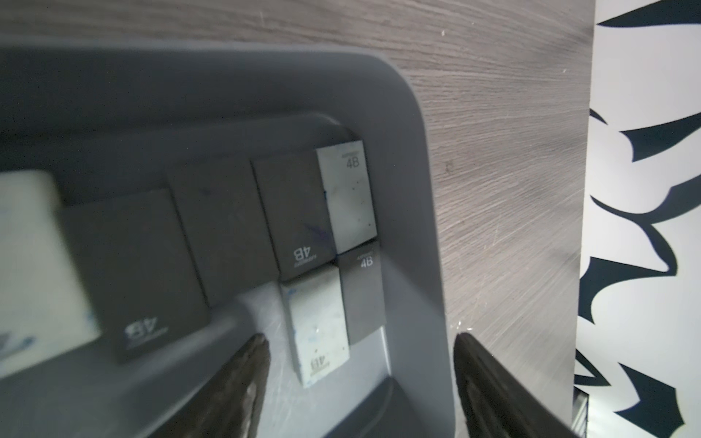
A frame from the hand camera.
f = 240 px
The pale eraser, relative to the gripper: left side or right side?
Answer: left
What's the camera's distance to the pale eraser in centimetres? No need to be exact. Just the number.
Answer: 10
